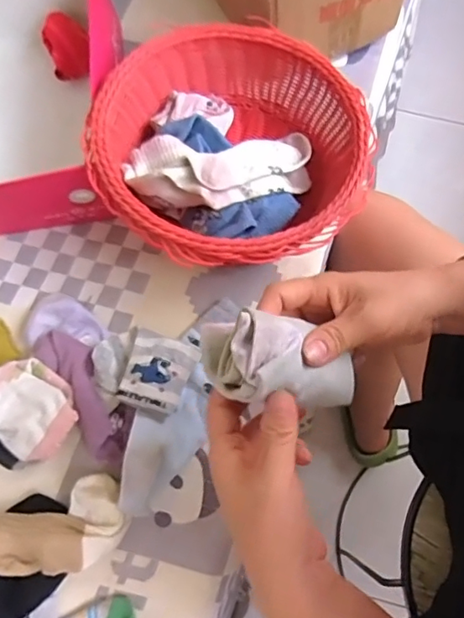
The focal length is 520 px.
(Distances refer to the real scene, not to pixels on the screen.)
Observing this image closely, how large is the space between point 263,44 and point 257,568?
51.8 cm

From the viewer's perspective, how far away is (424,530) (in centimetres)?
50.8

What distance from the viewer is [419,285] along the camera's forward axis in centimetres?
34.9

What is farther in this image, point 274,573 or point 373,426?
point 373,426

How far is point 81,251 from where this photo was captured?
0.617 meters

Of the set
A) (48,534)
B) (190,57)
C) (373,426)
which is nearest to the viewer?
(48,534)

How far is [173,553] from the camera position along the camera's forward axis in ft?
1.658

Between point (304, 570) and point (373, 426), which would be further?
point (373, 426)

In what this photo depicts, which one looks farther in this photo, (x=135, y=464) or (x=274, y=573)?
(x=135, y=464)

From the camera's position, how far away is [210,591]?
0.500m

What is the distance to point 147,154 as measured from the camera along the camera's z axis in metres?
0.549

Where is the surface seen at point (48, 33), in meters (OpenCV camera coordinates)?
(-0.214, -0.336, 0.667)

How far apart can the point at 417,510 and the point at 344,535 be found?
40.6 cm

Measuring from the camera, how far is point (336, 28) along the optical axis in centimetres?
60.3

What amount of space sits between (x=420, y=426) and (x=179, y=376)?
24.0 centimetres

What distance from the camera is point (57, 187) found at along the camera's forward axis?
554 millimetres

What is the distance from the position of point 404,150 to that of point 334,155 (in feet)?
2.276

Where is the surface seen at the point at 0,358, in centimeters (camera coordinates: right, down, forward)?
(-22.6, 4.9, 57.5)

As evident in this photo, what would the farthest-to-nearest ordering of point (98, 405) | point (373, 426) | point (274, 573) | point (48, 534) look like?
point (373, 426) > point (98, 405) > point (48, 534) > point (274, 573)

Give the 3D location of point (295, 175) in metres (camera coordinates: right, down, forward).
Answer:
(0.077, -0.149, 0.574)

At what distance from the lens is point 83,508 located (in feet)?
1.601

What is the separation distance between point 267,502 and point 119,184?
32.8 cm

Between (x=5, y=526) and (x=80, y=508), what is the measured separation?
0.203ft
